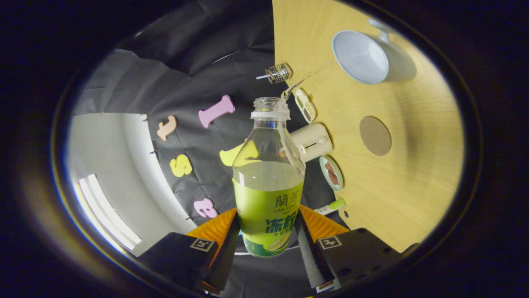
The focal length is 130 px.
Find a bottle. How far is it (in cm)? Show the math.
Location: (269, 166)
Opposite edges: (233, 173), (303, 181)
Size in the image = √((303 - 233)² + (181 - 173)²) = 70 px
True size ≈ 5.3 cm
Distance = focal length · true size / size in the image = 130 · 5.3 / 70 = 9.8 cm
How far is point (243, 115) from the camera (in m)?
0.84
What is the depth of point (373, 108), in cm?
22.1
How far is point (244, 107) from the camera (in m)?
0.83
